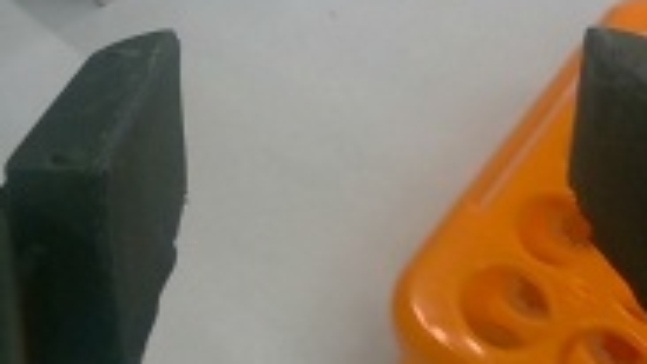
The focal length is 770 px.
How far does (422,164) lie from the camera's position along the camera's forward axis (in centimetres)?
23.8

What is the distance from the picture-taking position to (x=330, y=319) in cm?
21.2

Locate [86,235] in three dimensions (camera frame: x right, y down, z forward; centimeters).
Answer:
(-2.3, 0.5, 7.4)

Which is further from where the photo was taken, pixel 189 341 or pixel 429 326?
pixel 189 341

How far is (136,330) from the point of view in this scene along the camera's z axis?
0.083 meters

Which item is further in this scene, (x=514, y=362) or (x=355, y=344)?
(x=355, y=344)

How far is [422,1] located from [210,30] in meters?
0.078

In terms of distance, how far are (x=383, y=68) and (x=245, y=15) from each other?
0.185ft

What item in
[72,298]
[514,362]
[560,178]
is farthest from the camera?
[560,178]

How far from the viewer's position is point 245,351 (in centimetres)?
20.8

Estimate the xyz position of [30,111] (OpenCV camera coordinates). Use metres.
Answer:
(-0.098, -0.024, 0.256)

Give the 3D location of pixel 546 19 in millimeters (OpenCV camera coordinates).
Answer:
(79, -58, 269)

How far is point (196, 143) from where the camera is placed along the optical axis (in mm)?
247

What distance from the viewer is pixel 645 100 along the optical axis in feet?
0.284

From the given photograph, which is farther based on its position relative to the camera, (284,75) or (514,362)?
(284,75)

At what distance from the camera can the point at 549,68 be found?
256 millimetres

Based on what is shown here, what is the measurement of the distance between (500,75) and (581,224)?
0.310 feet

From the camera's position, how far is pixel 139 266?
0.275ft

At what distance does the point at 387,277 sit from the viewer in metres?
0.218

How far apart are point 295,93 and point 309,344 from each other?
0.086 metres

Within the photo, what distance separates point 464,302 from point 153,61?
0.094 m

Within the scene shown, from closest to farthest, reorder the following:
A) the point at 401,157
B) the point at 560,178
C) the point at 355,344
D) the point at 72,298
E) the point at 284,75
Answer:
the point at 72,298
the point at 560,178
the point at 355,344
the point at 401,157
the point at 284,75

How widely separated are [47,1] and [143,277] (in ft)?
0.760
